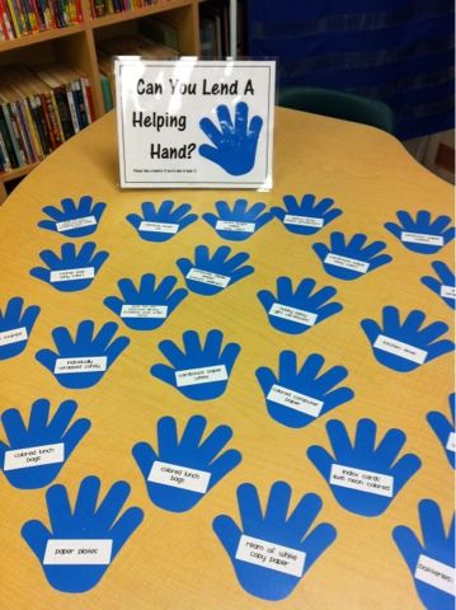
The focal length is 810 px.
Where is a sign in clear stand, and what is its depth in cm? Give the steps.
Position in the image: (194, 122)
Opposite edges: (117, 118), (272, 127)
Apparent size = sqrt((272 - 117)^2 + (127 - 118)^2) = 155 px
Real size: about 24.8 cm
Depth = focal length * real size / apparent size = 810 * 24.8 / 155 = 129.6 cm
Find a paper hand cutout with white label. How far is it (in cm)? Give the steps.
Position in the image: (81, 534)
Opposite edges: (46, 577), (126, 483)
Apparent size = sqrt((126 - 46)^2 + (577 - 483)^2) = 123 px
Real size: about 13.4 cm
Depth = focal length * real size / apparent size = 810 * 13.4 / 123 = 88.2 cm
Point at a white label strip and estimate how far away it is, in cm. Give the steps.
Position in the image: (271, 555)
Opposite edges: (238, 545), (302, 566)
Apparent size = sqrt((302 - 238)^2 + (566 - 545)^2) = 67 px
Real size: about 7.3 cm
Depth = focal length * real size / apparent size = 810 * 7.3 / 67 = 88.3 cm
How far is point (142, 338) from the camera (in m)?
1.077
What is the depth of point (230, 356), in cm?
105.1
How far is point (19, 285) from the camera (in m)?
1.152
